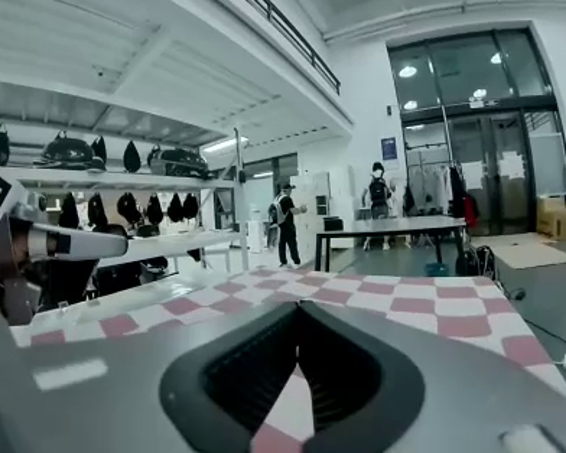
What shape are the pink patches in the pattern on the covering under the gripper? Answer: Squares
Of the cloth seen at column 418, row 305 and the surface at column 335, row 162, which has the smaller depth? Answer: cloth seen at column 418, row 305
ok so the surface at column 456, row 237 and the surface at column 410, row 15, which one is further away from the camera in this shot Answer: surface at column 410, row 15
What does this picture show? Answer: It shows a gripper's view over a checked tablecloth in a large white workshop-like room with shelves, a table and a person in the background.
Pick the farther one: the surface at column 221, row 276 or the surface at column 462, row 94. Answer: surface at column 462, row 94
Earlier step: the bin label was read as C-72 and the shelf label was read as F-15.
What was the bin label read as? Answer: C-72
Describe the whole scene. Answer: A dark gripper is in the foreground over a surface with a pink and white checked covering. Behind it is a tall white room with metal shelves holding dark items on the left, a table further back, and large glass doors on the right. A person in dark clothes and a cap stands near the middle of the room.
